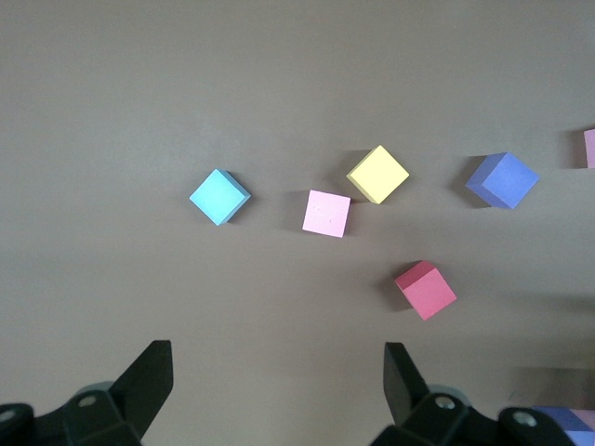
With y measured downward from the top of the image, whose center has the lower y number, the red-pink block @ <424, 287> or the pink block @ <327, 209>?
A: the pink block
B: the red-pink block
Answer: A
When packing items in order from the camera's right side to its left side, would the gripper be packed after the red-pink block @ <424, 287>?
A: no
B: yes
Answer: B
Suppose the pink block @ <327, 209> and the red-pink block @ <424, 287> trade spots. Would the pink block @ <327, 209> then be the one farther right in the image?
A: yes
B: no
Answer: A
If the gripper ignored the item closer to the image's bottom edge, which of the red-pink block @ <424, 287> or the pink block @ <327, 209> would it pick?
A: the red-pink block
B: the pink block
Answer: B
